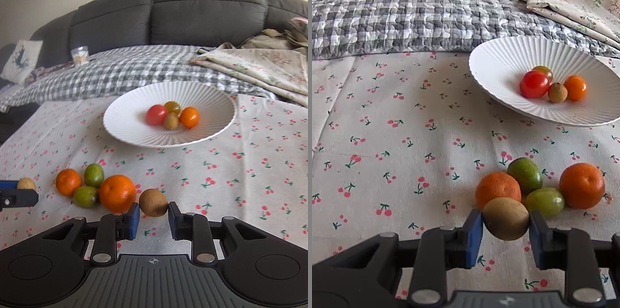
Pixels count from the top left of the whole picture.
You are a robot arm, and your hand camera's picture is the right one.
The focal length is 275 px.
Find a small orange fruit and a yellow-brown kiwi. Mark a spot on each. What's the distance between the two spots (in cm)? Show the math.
Small orange fruit: pixel (575, 87), depth ~ 34.6 cm
Yellow-brown kiwi: pixel (506, 218), depth ~ 13.7 cm
Gap in the image plane ~ 14.9 cm
Depth gap = 34.6 - 13.7 = 20.9 cm
Total distance = sqrt(gap in the image plane**2 + depth gap**2) = sqrt(14.9**2 + 20.9**2) = 25.7 cm
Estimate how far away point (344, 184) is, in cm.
22.2
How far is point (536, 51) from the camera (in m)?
0.407
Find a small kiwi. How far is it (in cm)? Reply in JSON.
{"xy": [557, 93], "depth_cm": 33.9}
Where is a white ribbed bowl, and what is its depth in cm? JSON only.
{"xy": [510, 59], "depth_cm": 38.4}
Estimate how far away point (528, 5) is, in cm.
45.8
